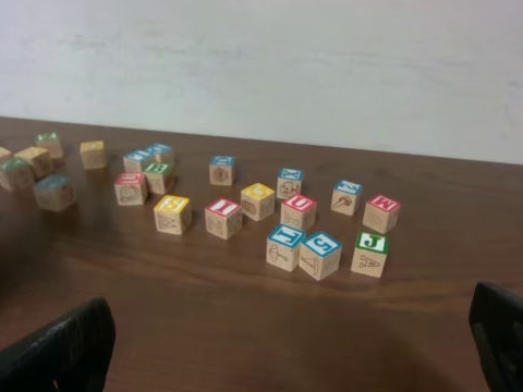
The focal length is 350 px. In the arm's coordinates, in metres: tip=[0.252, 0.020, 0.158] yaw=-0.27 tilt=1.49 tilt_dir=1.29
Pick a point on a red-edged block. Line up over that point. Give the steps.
Red-edged block: pixel (380, 213)
Where the gripper would land: below the picture
Offset right in the picture ≈ 0.119 m
Offset up in the picture ≈ 0.277 m
Picture right, in the arm's axes = (cos(yaw), sin(yaw)) = (cos(-0.27), sin(-0.27)) = (0.964, -0.267)
Picture up, in the arm's axes = (-sin(yaw), cos(yaw)) = (0.267, 0.964)
Move = offset right * picture right + offset up * picture up = 0.119 * (0.964, -0.267) + 0.277 * (0.267, 0.964) = (0.189, 0.235) m
Goal = tip + move = (0.252, 0.020) + (0.189, 0.235) = (0.441, 0.255) m
Distance to move = sqrt(0.189^2 + 0.235^2) = 0.302 m
Lined up before the move (within 0.02 m)? 0.302 >= 0.02, so no
